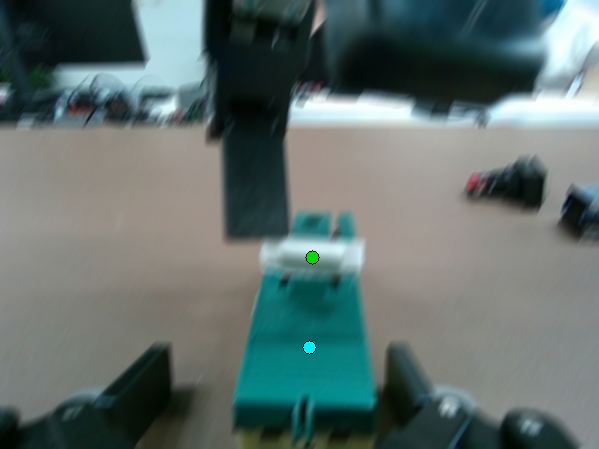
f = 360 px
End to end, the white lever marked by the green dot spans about 3.7 cm.
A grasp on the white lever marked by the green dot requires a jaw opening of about 1.4 cm.
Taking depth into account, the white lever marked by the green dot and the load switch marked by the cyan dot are 3.2 cm apart.
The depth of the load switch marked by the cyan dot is 12.8 cm.
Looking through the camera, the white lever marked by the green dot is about 12.7 cm away.
